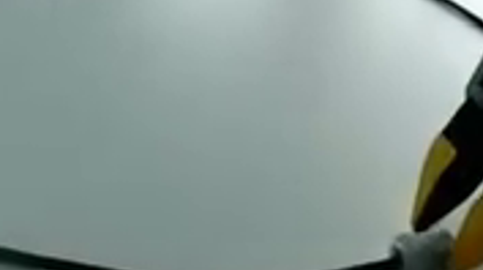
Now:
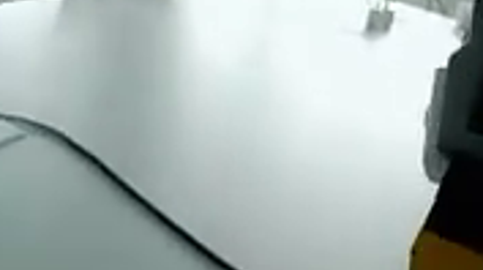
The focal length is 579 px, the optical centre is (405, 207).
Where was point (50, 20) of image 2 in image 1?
out of view
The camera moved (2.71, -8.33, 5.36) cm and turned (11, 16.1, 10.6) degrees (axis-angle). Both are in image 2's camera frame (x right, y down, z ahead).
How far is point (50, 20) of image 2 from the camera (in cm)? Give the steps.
Match in image 1: out of view, so can't triangulate
Depth ~ 90.4 cm
